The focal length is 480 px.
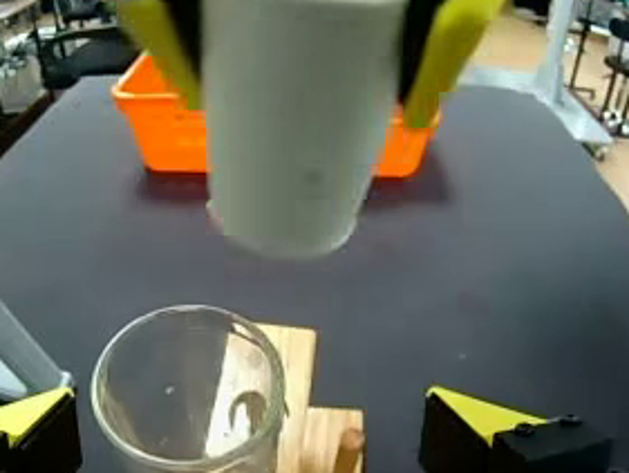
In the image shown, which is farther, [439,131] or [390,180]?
[439,131]

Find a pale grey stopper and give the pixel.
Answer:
(292, 142)

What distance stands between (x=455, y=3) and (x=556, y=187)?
447 millimetres

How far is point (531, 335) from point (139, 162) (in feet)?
1.277

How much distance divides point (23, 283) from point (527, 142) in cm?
54.1

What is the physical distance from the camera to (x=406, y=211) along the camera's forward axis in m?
0.409

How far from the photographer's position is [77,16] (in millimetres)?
2469

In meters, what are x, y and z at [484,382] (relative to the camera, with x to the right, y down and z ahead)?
(0.111, 0.092, 0.282)

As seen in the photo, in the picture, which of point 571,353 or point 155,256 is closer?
point 571,353

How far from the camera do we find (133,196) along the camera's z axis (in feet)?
1.348

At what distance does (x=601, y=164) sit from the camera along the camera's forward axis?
1.985 meters

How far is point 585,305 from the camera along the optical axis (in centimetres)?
33.1

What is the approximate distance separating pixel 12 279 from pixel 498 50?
3.695 meters

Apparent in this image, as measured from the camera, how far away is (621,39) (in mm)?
2107

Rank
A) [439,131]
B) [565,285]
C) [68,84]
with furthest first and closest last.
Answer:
[68,84] → [439,131] → [565,285]

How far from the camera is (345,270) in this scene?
0.352 metres

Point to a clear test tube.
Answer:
(191, 447)

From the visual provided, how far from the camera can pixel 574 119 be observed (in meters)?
2.080

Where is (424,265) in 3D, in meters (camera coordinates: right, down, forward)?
(0.085, 0.023, 0.360)
